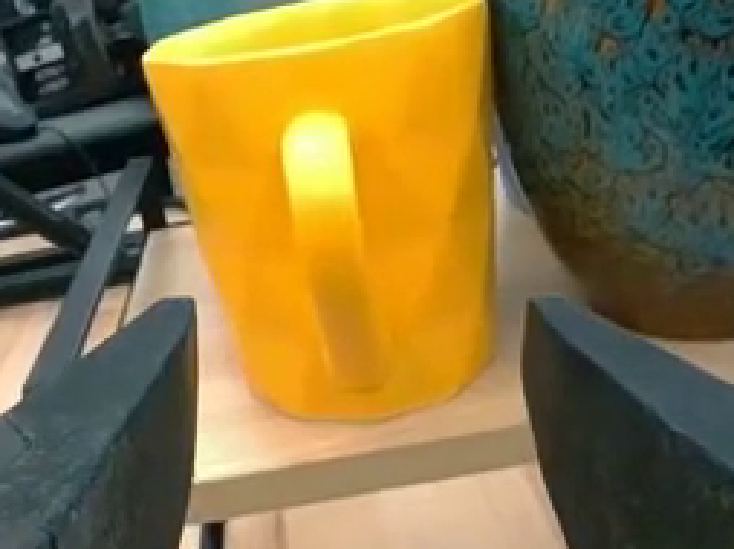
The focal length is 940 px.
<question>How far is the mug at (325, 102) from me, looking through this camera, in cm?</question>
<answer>20.3 cm</answer>
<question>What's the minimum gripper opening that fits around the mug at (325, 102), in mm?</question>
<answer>73 mm</answer>
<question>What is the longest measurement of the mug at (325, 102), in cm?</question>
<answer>11.9 cm</answer>
